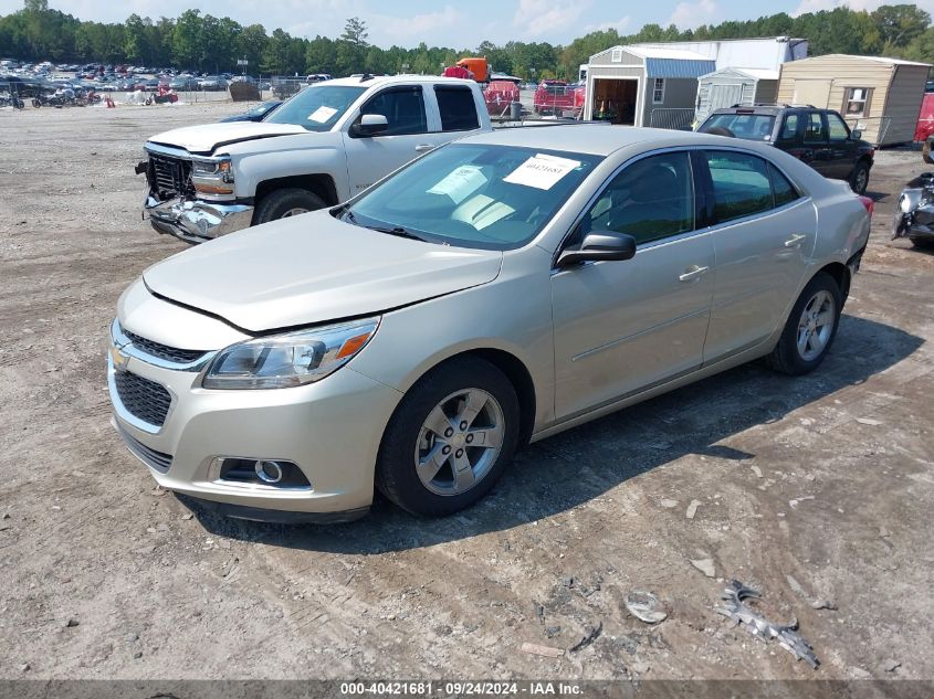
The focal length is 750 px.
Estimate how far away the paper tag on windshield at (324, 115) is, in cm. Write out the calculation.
Endpoints: (308, 118), (337, 110)
True span ≈ 33.7 cm
Span in pixels = sqrt((337 - 308)^2 + (118 - 110)^2) = 30 px
Distance = focal length * true span / span in pixels = 750 * 33.7 / 30 = 842.5 cm
